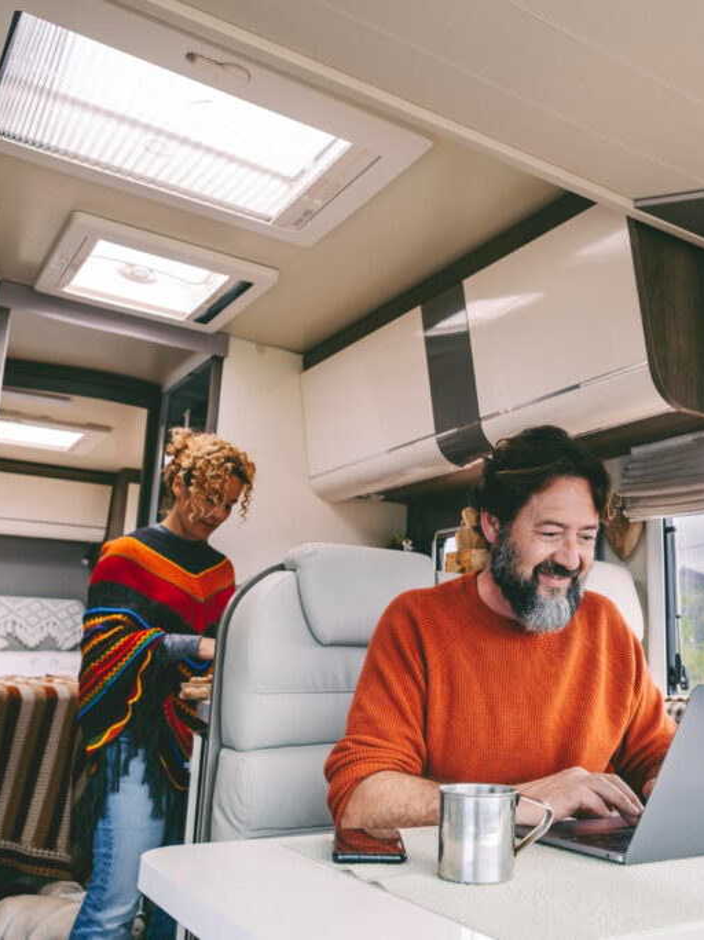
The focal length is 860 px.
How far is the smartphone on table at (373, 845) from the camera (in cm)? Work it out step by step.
Edge pixels: (331, 850), (405, 850)
True size ≈ 8.2 cm
Apparent size = 405 - 331 = 74 px
Distance from the camera = focal length · true size / apparent size = 860 · 8.2 / 74 = 95.3 cm
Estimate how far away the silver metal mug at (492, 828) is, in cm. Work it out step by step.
Edge pixels: (438, 823), (553, 823)
True size ≈ 11.6 cm
Apparent size = 553 - 438 = 115 px
Distance from the camera = focal length · true size / apparent size = 860 · 11.6 / 115 = 86.7 cm
